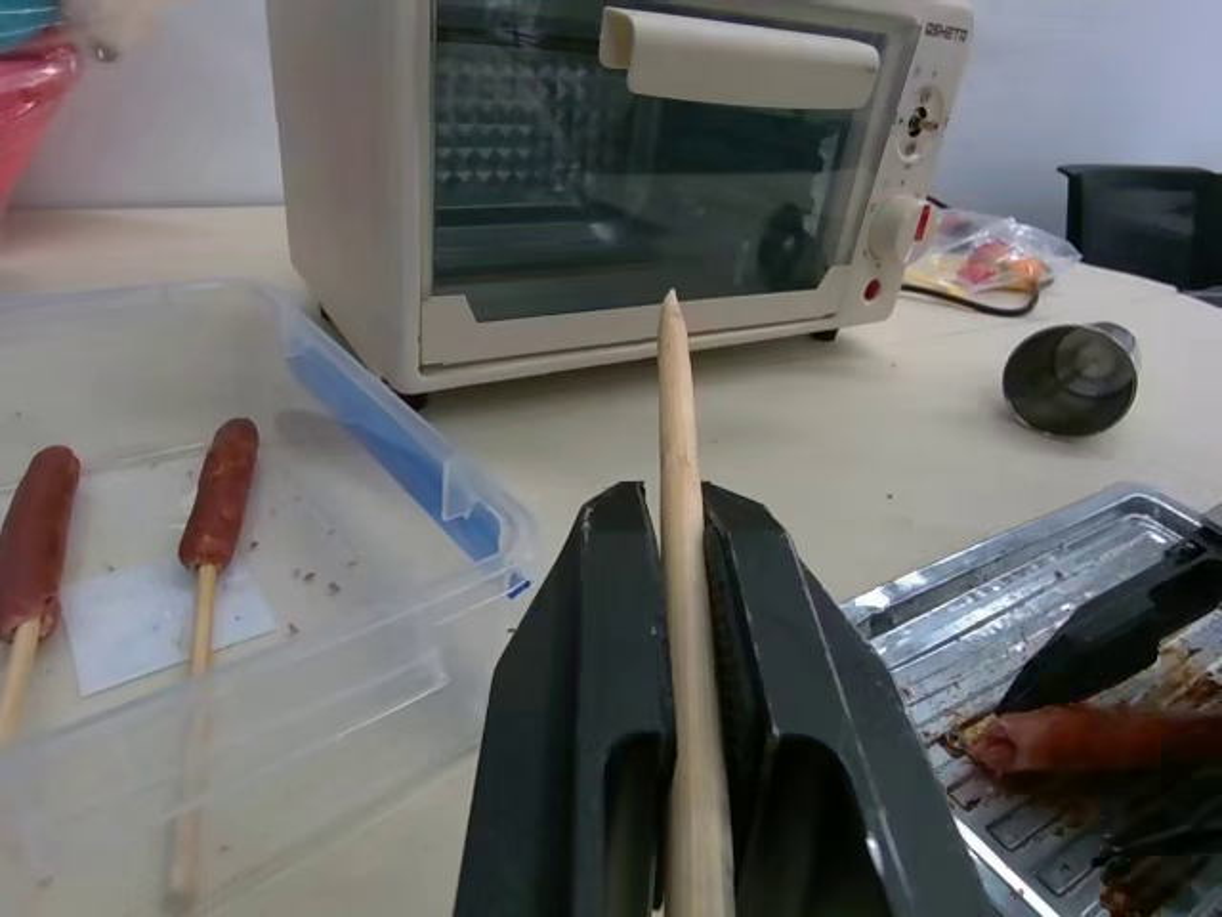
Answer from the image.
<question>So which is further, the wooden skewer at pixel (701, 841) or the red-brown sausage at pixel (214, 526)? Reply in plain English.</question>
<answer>The red-brown sausage.</answer>
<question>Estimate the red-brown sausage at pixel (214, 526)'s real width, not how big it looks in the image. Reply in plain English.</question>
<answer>Approximately 0.6 in.</answer>
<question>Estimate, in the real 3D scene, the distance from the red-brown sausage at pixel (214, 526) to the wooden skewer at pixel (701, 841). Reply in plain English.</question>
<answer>About 8.9 in.</answer>
